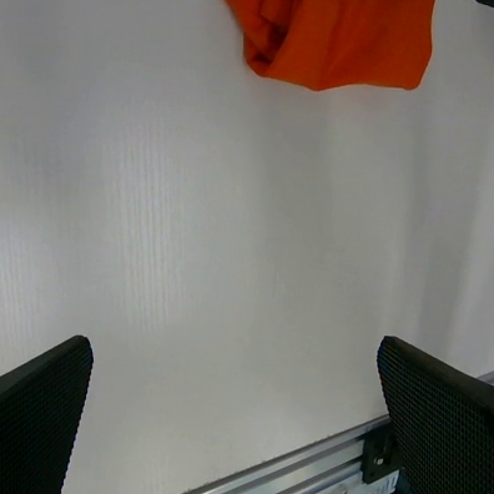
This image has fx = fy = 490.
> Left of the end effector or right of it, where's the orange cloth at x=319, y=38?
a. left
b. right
b
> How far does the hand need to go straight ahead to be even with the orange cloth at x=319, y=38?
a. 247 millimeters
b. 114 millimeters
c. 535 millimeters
a
